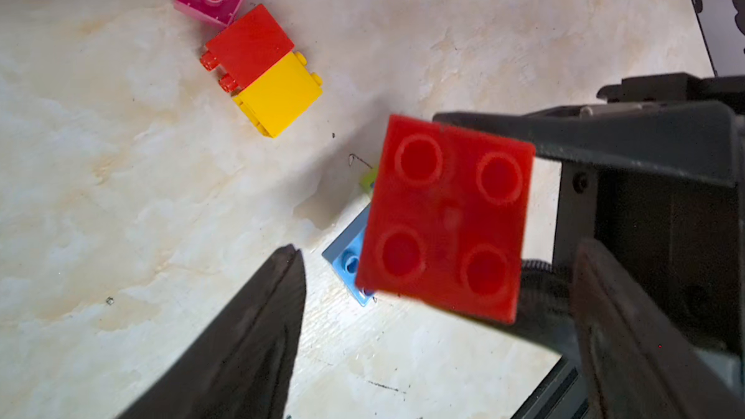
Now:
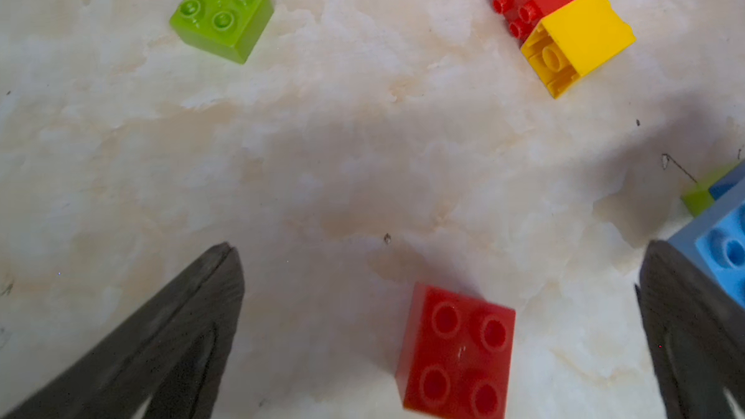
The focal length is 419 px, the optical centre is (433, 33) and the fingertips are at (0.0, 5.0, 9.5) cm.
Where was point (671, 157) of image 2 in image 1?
[356, 155]
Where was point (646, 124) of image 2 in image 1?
[340, 135]
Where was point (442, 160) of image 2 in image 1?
[158, 220]
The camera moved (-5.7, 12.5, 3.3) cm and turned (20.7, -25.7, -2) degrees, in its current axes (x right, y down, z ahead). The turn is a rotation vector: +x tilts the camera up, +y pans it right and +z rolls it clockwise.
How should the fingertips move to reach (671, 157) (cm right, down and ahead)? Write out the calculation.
In image 1: (356, 155)
Lens distortion: small
Without the rotation = (356, 155) rotated by (-20.7, 25.7, 2) degrees = (545, 355)
Shift in y = 355 − 157 = 198 px
Pixels from centre = 355 − 33 = 322 px
Depth = (focal length × move down − pixels from centre × move ahead) / shift = (419 × 12.5 − 322 × 3.3) / 198 = (5237.5 − 1062.6) / 198 = 4174.9 / 198 = 21.1 cm
Right of the camera ≈ 12.0 cm
Down from the camera ≈ 5.9 cm
Offset = (right, down, depth) − fingertips = (12.0, 5.9, 21.1) − (0.0, 5.0, 9.5) = (12.0, 0.9, 11.6) cm
Between the fingers? no
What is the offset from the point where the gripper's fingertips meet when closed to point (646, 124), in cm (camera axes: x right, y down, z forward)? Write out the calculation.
In image 1: (340, 135)
Lens distortion: small
Without the rotation = (340, 135) rotated by (-20.7, 25.7, 2) degrees = (527, 321)
Shift in y = 321 − 124 = 197 px
Pixels from centre = 321 − 33 = 288 px
Depth = (focal length × move down − pixels from centre × move ahead) / shift = (419 × 12.5 − 288 × 3.3) / 197 = (5237.5 − 950.4) / 197 = 4287.1 / 197 = 21.8 cm
Right of the camera ≈ 11.1 cm
Down from the camera ≈ 4.5 cm
Offset = (right, down, depth) − fingertips = (11.1, 4.5, 21.8) − (0.0, 5.0, 9.5) = (11.1, -0.5, 12.3) cm
Between the fingers? no
